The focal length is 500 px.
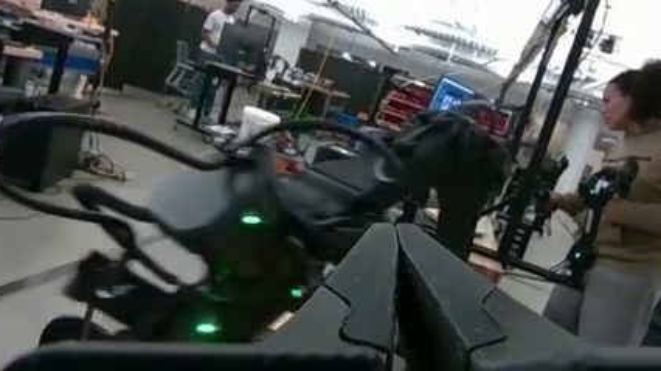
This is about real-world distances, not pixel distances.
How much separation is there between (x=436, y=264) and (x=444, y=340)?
1.6 centimetres

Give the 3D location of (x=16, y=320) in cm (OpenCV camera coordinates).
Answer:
(-122.5, 52.5, 203.4)

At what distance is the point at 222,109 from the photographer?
18.956 ft

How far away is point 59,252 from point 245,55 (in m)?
3.449

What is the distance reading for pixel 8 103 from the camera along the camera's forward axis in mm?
3364

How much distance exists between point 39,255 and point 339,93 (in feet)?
11.527

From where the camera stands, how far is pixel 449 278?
0.076 m

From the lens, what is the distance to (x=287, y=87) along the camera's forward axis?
552.8 cm

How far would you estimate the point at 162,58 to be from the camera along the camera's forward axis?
5.756 meters

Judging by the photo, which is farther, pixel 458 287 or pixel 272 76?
pixel 272 76

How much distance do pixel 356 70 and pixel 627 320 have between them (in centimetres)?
419.7

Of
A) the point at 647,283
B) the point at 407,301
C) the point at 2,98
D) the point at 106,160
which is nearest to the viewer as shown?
the point at 407,301

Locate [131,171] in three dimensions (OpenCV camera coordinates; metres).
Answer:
(-1.673, -0.123, 4.302)

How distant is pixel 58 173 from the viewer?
3.480 meters

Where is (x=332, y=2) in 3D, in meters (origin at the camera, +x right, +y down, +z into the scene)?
(0.029, -2.005, 5.400)

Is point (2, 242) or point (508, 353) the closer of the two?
point (508, 353)

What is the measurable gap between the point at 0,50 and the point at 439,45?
3.907m

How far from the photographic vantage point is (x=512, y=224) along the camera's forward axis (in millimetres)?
1694

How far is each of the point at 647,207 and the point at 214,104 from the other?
4.942 m

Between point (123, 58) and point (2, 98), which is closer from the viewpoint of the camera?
point (2, 98)

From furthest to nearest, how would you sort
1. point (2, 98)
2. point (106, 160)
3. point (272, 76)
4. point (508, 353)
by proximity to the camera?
point (272, 76), point (106, 160), point (2, 98), point (508, 353)

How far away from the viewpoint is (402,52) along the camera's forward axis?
5.355m

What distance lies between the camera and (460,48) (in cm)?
522.9
